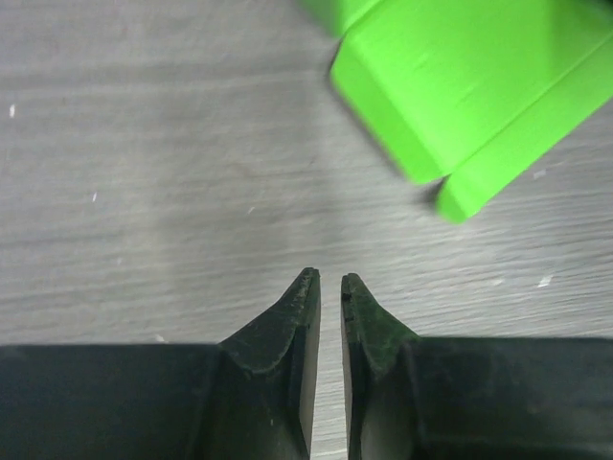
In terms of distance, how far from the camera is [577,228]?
0.671ft

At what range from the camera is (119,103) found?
7.06 inches

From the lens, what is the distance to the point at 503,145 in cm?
19.2

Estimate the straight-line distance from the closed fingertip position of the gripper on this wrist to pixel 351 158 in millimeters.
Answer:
67

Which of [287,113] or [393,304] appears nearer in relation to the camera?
[287,113]

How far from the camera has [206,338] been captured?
0.672 feet

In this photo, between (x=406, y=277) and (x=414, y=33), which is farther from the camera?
(x=406, y=277)

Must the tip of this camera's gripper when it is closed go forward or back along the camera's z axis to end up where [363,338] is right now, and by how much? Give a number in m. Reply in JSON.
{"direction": "back", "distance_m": 0.066}

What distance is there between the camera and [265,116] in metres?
0.184

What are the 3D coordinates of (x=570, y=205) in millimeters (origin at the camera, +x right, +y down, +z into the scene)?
(135, -13, 202)

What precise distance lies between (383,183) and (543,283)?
104 mm

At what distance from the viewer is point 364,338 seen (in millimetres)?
83

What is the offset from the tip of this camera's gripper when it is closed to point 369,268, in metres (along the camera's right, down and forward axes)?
(0.023, 0.000, 0.053)

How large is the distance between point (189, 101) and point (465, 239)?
0.144 metres

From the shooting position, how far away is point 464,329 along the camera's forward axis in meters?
0.213

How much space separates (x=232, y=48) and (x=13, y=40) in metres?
0.085

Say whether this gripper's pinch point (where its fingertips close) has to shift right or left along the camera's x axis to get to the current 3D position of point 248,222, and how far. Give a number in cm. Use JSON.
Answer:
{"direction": "left", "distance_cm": 3.4}

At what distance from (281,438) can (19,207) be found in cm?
17.8

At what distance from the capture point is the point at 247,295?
0.660 feet

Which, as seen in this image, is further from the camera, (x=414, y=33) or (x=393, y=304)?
(x=393, y=304)

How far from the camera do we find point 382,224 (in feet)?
0.649

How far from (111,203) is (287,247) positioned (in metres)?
0.080

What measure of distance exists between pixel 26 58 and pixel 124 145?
0.048 m

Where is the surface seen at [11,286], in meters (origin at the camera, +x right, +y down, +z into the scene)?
(-0.132, 0.025, 0.193)

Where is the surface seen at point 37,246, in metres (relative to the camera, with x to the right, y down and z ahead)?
(-0.119, 0.007, 0.190)
